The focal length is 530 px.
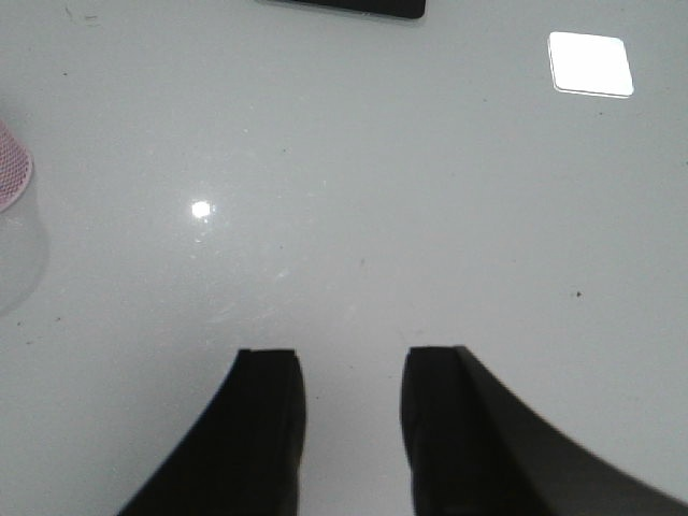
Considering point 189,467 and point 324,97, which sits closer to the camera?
point 189,467

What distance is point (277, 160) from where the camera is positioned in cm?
40.9

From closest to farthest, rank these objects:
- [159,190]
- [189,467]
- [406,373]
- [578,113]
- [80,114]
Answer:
[189,467] < [406,373] < [159,190] < [80,114] < [578,113]

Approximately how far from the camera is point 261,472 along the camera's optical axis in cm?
7.5

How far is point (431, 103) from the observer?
1.459 feet

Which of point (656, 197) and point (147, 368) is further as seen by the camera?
point (656, 197)

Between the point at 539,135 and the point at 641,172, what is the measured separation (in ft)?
0.273

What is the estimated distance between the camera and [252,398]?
0.305 ft

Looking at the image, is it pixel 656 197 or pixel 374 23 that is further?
pixel 374 23

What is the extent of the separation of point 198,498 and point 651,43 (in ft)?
1.865

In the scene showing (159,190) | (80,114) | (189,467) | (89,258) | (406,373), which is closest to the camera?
(189,467)

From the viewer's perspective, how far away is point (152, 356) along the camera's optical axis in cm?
33.4

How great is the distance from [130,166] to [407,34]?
26.8 centimetres

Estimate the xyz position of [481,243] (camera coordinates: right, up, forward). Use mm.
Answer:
(102, 2, 384)

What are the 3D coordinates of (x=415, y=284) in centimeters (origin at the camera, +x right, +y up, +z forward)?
(5.2, -2.7, 36.7)

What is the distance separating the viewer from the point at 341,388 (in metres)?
0.331

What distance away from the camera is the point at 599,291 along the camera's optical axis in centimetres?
37.2

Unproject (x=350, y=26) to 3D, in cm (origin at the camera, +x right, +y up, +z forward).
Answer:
(0.9, 19.9, 48.2)

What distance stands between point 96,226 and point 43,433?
0.453 ft

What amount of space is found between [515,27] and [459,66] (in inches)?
3.06

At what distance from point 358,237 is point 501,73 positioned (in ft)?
0.689

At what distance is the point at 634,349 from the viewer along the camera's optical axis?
354 mm

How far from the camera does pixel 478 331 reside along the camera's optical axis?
0.353 metres
